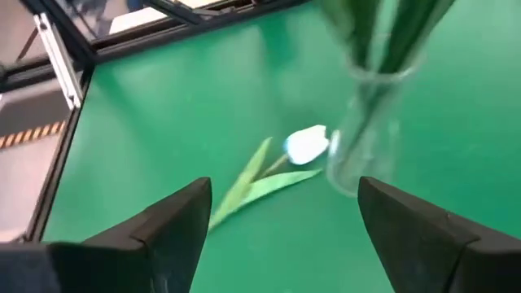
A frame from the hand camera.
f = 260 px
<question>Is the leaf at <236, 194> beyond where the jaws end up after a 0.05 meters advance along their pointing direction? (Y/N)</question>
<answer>Y.</answer>
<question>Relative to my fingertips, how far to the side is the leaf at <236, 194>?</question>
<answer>3.3 centimeters to the left.</answer>
